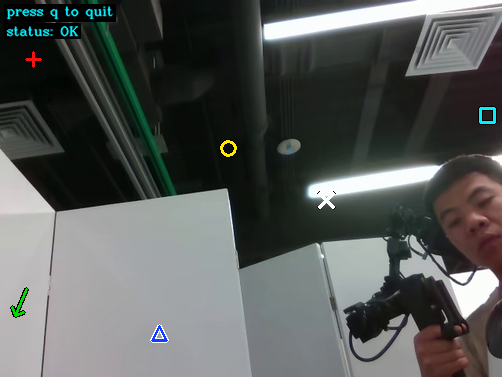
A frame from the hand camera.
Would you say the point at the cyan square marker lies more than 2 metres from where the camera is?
Yes

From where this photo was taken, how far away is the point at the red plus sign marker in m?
Approx. 2.32 metres

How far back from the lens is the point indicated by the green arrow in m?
Approx. 0.84 metres

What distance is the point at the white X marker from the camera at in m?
Approx. 5.07 metres

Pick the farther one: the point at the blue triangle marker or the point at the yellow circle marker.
The point at the yellow circle marker

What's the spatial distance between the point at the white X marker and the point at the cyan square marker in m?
Approx. 1.78 metres

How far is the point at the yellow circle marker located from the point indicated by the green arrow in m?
Approx. 3.04 metres

